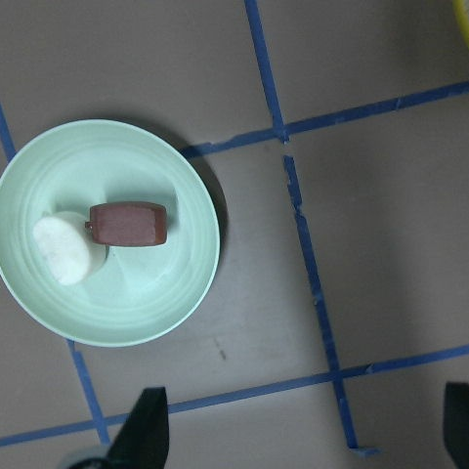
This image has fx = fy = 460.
How wide must the gripper open to fit around the green plate located at (81, 165) (m)? A rough figure will do. Use a full sentence.
=> For the green plate located at (81, 165), the width is 0.20 metres.
